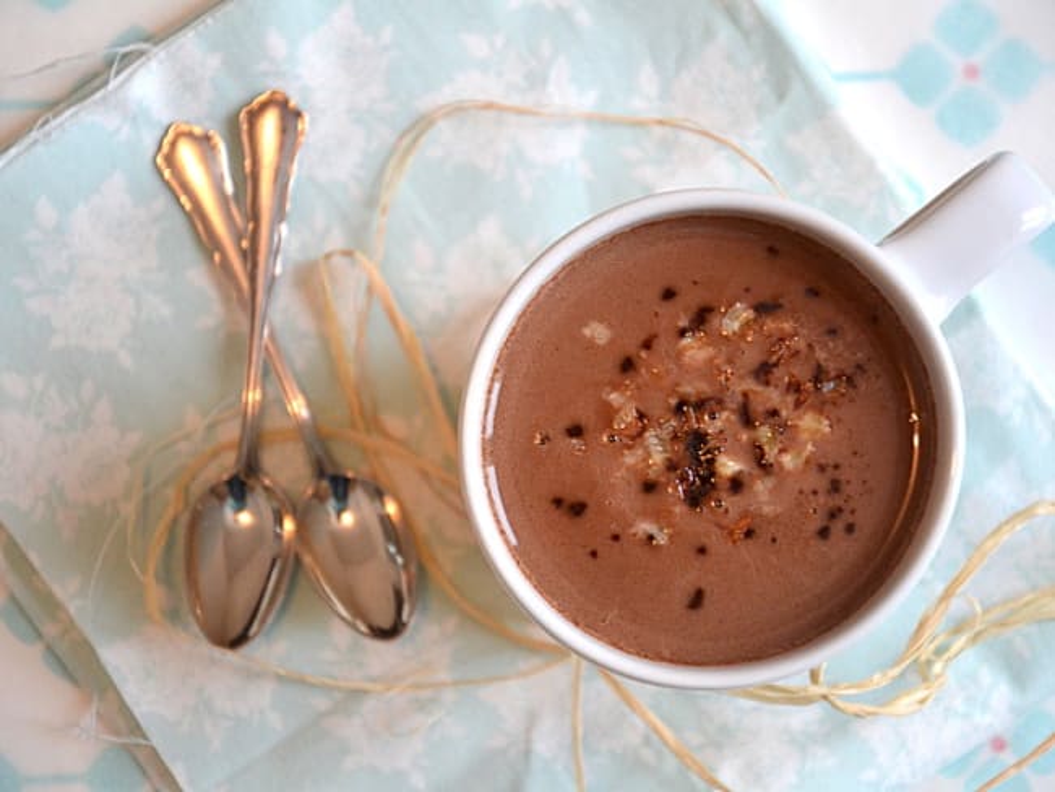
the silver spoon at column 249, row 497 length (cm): 11.5
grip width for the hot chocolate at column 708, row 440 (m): 0.086
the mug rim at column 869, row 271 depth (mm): 307
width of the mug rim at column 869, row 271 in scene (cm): 9.2
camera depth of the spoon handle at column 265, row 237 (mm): 354
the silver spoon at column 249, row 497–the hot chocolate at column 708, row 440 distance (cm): 10.1
